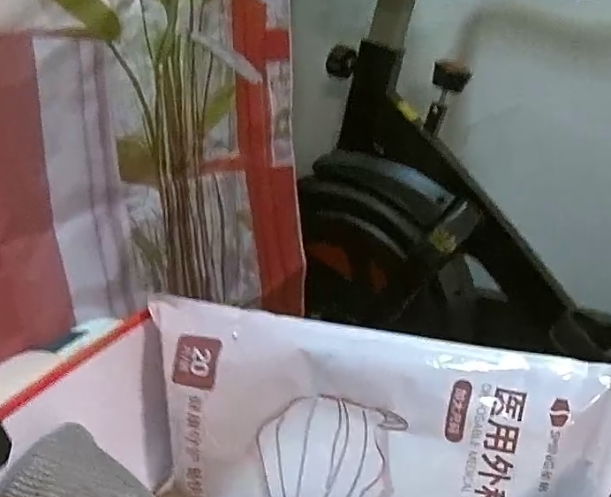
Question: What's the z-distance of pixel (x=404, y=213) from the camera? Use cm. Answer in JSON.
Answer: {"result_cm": 98.1}

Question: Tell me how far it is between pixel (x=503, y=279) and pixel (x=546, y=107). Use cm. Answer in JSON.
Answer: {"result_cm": 36.3}

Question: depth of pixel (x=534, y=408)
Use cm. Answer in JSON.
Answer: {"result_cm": 28.7}

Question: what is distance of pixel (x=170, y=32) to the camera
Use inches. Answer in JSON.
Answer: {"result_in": 28.5}

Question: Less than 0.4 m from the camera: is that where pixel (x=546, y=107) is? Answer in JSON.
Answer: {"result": false}

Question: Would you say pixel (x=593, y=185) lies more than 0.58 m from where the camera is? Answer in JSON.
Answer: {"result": true}

